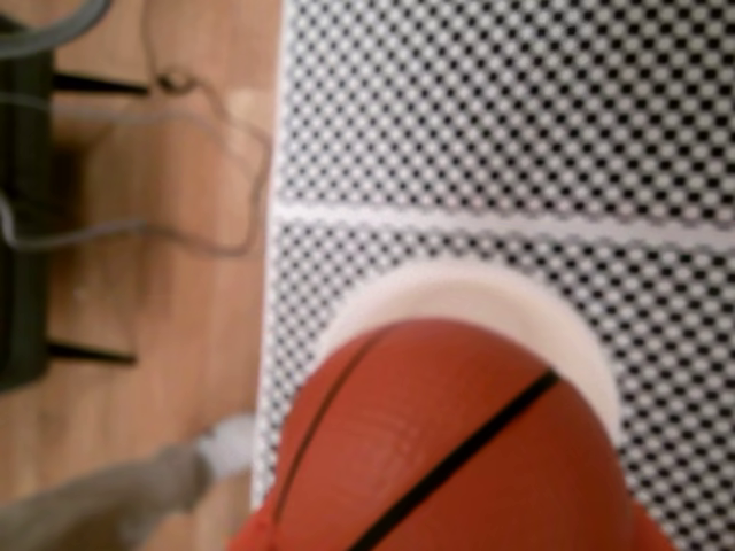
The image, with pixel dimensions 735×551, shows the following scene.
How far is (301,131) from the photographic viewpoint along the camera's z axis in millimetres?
226

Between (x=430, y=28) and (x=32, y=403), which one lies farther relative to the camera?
(x=32, y=403)

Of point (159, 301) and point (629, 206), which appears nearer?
point (629, 206)

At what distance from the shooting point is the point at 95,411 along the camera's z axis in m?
1.107

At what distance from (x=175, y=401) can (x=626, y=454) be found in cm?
104.8

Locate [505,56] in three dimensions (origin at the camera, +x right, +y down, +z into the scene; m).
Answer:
(0.068, -0.109, 0.194)

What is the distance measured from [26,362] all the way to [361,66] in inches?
37.99

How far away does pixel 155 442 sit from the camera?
104.3cm

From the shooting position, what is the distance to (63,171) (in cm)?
109.0

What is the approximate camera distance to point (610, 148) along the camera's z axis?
0.186m

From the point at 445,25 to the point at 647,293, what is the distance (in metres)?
0.163

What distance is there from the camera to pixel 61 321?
3.710 ft

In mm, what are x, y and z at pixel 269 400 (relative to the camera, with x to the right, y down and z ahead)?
(-58, 72, 243)

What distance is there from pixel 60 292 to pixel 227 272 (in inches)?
22.15

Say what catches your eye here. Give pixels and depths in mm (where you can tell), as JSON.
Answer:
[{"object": "wooden floor", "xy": [138, 287], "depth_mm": 1035}, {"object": "basketball", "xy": [459, 448]}]

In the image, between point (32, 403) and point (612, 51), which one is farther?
point (32, 403)

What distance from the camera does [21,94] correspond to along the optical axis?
2.395 ft

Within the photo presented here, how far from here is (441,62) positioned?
0.202 metres
